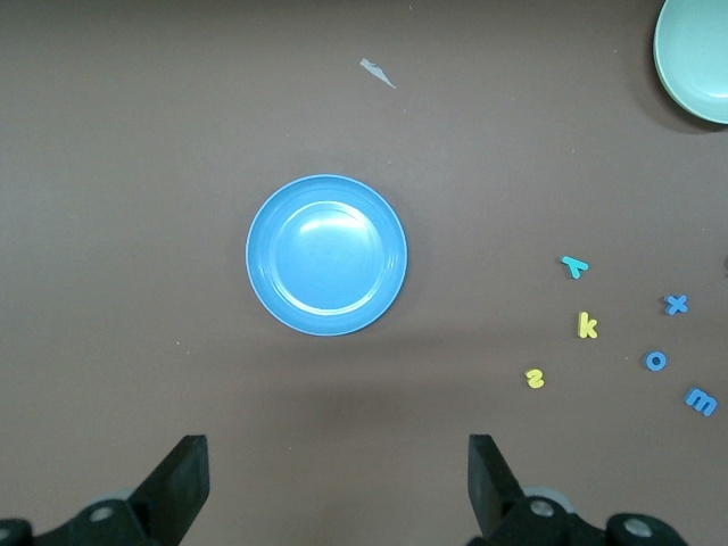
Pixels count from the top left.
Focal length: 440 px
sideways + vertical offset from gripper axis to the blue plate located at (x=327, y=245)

4.2 cm to the left, then 6.9 cm up

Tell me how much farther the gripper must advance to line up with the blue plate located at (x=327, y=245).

Around 40.2 cm

